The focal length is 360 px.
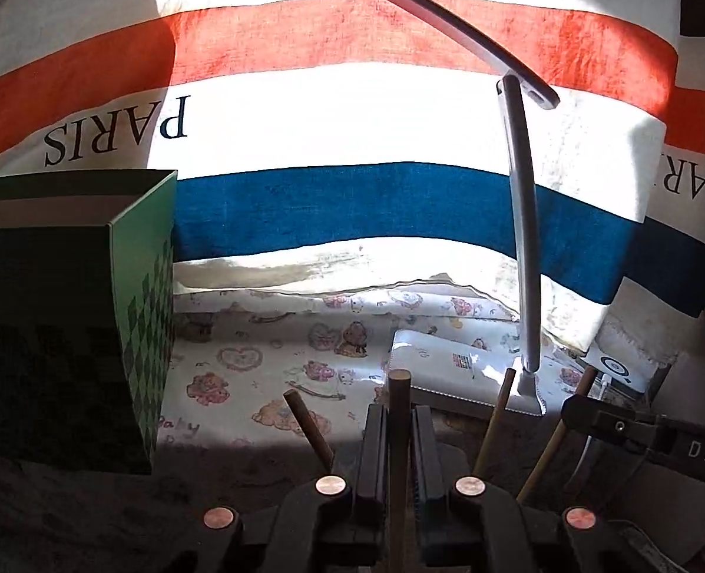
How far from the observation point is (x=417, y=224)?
0.962ft

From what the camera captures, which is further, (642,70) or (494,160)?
(494,160)

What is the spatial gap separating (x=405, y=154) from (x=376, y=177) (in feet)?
0.093

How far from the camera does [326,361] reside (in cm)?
28.6

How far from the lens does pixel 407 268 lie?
0.307 meters

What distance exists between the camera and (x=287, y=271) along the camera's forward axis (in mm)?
281

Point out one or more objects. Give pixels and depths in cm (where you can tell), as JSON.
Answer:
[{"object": "green checkered open box", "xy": [54, 311]}, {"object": "upright wooden chopstick", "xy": [397, 394], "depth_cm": 11.0}]

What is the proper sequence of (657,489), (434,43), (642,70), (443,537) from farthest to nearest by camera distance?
1. (657,489)
2. (434,43)
3. (642,70)
4. (443,537)

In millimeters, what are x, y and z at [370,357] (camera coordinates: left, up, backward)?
(-15, -60, -304)

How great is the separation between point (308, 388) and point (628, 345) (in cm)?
43.3

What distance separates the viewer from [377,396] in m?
0.252

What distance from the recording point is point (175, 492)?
0.188 meters

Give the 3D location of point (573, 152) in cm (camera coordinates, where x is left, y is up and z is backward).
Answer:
(-14.6, 9.6, -20.0)

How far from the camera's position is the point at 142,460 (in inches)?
5.78

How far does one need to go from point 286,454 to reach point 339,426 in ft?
0.130

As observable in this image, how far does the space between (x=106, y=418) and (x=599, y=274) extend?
302 mm

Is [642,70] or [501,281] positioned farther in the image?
[501,281]

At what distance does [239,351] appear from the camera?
10.76 inches
